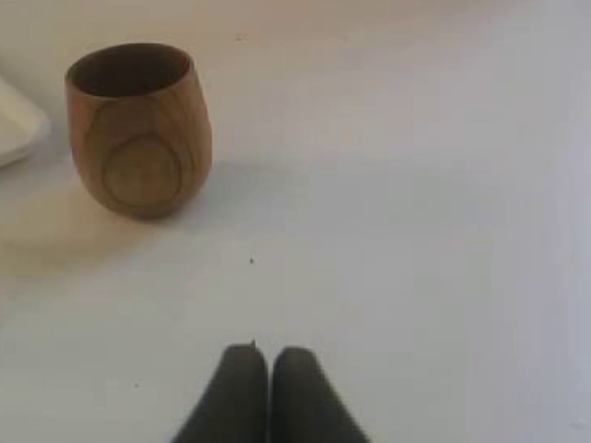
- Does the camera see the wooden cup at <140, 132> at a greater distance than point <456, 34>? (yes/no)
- no
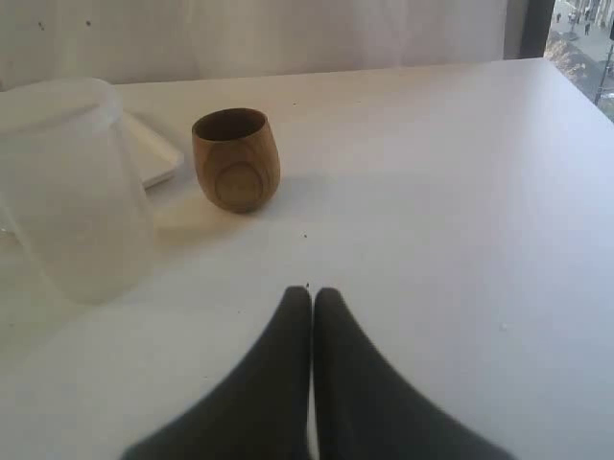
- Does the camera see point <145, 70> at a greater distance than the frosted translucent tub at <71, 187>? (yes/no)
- yes
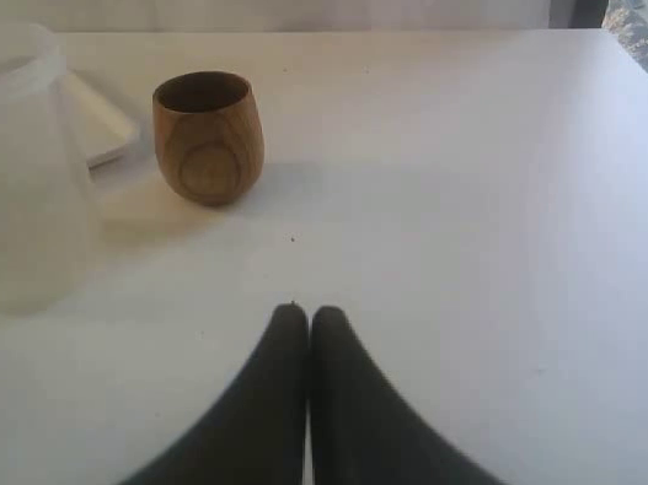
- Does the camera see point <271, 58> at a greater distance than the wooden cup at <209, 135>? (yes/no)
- yes
